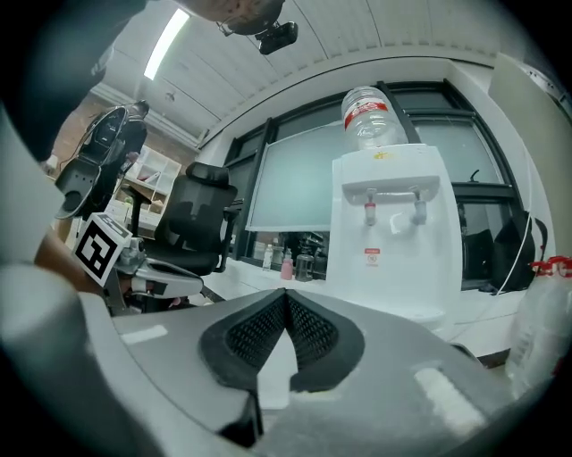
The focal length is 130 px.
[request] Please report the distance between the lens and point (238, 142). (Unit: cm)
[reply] 231.4 cm.
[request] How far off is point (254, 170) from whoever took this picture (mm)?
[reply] 1598 mm.
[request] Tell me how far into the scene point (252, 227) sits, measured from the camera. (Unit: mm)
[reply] 1484 mm.
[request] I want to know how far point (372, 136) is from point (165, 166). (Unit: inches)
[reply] 129.4 in.
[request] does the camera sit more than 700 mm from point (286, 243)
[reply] Yes.
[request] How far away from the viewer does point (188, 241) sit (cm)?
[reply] 85.9 cm.
